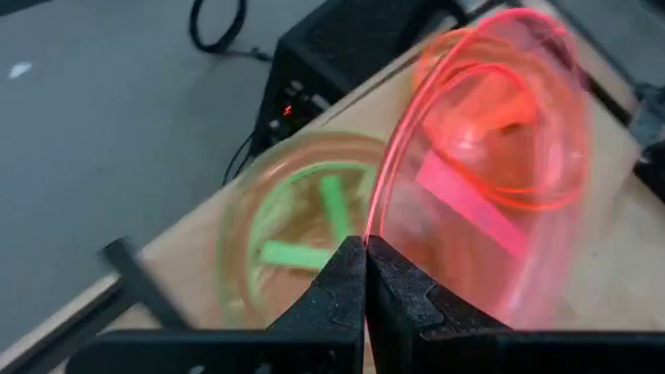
Could you estimate how far the green plate at pixel (x=294, y=231) is from the camera?
=> 0.212 m.
Could you estimate how far pixel (x=106, y=73) is from the camera?
=> 1.243 m.
Could you estimate how far pixel (x=48, y=7) is from the camera?
=> 1.270 m.
Could you estimate how far pixel (x=12, y=292) is from the camera?
=> 0.953 m.
Could you estimate how far pixel (x=599, y=277) is from the camera?
=> 0.469 m.
Could you estimate how far pixel (x=426, y=59) is from the camera?
=> 0.279 m.
Along the viewing direction, how far away is pixel (x=147, y=119)?
=> 1.229 m.
What is the true 3D distance from pixel (x=106, y=73) to the green plate at pixel (x=294, y=231)?
=> 1.327 m.
